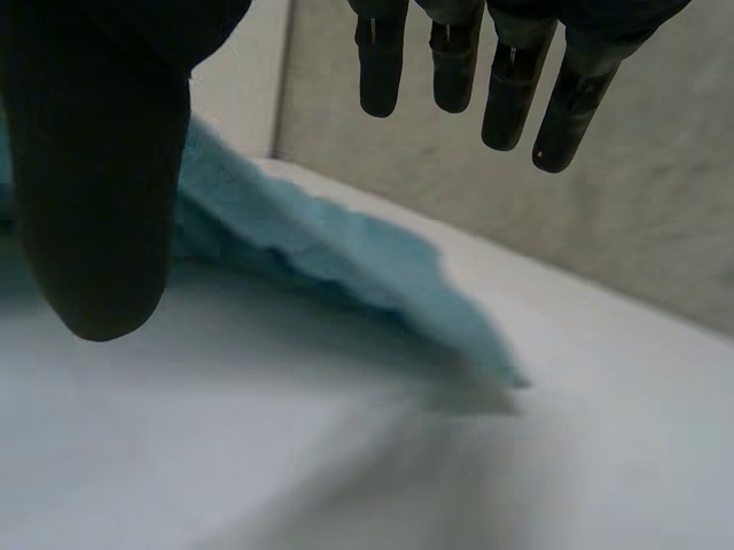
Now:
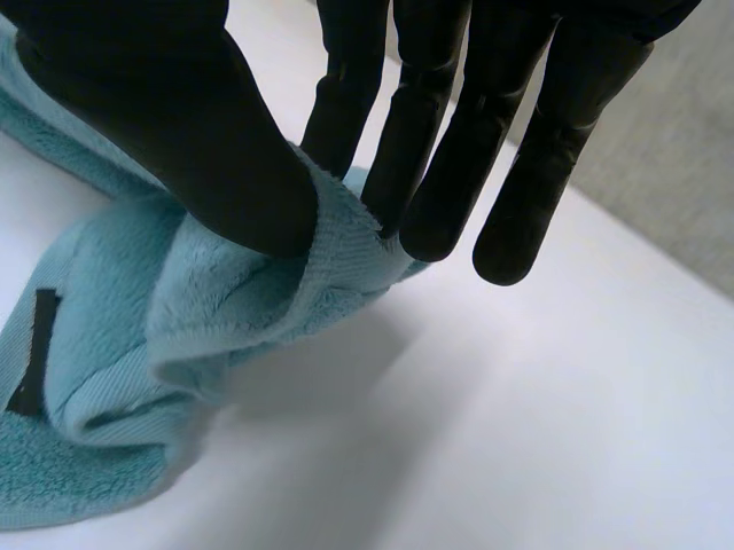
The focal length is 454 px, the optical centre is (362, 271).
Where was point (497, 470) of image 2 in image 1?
out of view
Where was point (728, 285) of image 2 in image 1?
out of view
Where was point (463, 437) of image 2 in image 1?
out of view
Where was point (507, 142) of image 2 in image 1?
[633, 303]
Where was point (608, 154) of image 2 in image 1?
out of view
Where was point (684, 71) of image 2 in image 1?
out of view
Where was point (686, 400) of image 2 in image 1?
out of view
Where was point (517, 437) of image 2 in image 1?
out of view
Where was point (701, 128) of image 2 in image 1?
out of view
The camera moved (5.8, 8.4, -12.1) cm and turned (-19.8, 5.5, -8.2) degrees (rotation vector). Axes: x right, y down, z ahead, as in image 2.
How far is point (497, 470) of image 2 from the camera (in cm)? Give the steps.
Same point in image 1: out of view, so can't triangulate
Depth by eye ≈ 26.2 cm
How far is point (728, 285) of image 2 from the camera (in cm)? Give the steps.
Same point in image 1: out of view, so can't triangulate
Depth by eye ≈ 57.9 cm
